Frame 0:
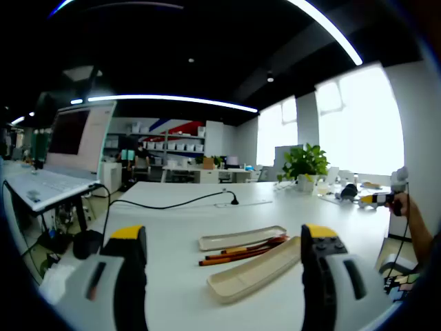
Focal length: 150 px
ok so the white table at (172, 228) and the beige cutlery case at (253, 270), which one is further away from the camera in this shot the white table
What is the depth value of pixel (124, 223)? 313 mm
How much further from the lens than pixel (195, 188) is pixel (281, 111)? 2393 mm
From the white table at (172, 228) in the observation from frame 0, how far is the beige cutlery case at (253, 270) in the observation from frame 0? 249 mm
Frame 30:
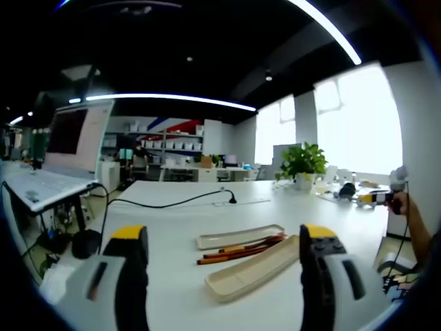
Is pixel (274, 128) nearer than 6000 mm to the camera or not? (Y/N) Y
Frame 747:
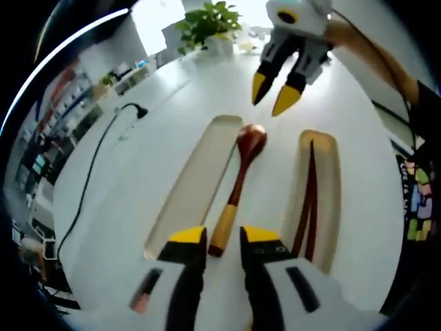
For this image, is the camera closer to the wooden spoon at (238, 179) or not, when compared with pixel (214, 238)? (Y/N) N
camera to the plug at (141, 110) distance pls 329 mm
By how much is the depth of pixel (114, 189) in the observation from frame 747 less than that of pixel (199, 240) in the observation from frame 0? 92 mm
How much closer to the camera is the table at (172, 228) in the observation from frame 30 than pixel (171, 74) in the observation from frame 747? 237 mm
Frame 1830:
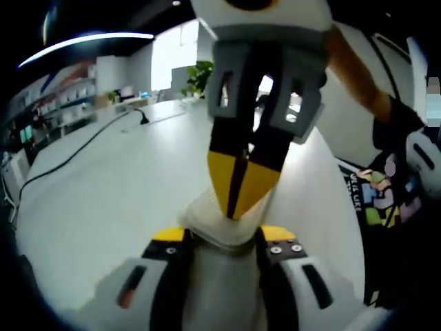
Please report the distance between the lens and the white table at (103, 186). 156 mm
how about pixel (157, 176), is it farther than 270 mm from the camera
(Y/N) N
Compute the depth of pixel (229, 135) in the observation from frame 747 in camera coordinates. 213 mm
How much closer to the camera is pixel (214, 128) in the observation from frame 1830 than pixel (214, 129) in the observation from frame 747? 130 mm
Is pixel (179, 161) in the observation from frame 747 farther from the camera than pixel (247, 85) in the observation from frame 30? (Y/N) N
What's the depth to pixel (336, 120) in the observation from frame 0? 1941 mm
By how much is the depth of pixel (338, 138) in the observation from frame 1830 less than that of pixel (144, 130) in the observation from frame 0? 2371 mm
